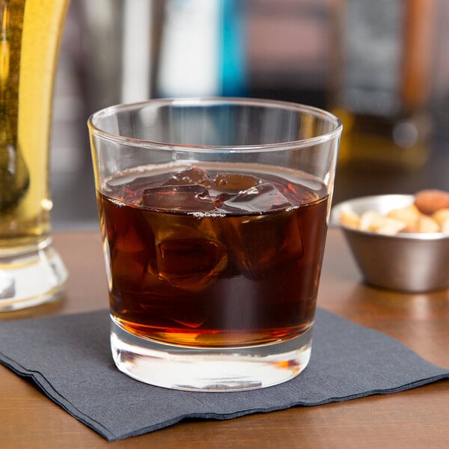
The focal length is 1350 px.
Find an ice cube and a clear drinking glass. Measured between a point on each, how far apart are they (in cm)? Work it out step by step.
Ice cube: at (263, 242), depth ≈ 44.7 cm
Clear drinking glass: at (214, 237), depth ≈ 44.2 cm
Difference across the image ≈ 1.6 cm
Depth difference = 44.7 - 44.2 = 0.5 cm
Straight-line distance = sqrt(difference across the image^2 + depth difference^2) = sqrt(1.6^2 + 0.5^2) = 1.7 cm
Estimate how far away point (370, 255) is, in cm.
57.6
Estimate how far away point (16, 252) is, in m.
0.541
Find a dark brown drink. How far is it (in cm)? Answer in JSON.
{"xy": [212, 254], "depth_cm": 44.4}
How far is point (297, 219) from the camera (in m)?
0.455
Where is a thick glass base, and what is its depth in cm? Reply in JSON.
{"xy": [209, 362], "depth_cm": 44.9}
